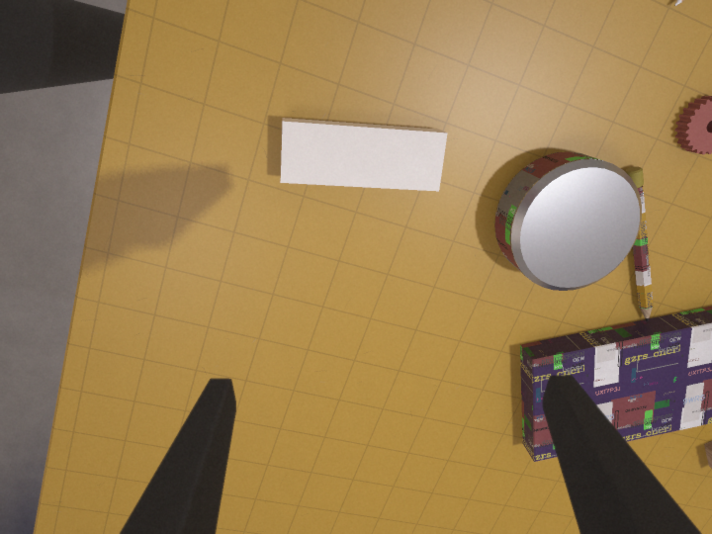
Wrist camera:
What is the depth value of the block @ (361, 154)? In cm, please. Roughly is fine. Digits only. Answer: 30
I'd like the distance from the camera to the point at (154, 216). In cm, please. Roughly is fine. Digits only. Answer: 32
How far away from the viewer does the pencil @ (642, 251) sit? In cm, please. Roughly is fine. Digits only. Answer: 36
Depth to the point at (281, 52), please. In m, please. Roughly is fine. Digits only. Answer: 0.29
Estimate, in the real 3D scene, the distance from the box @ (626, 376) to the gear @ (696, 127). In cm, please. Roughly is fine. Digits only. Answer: 18
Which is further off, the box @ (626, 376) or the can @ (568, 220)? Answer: box
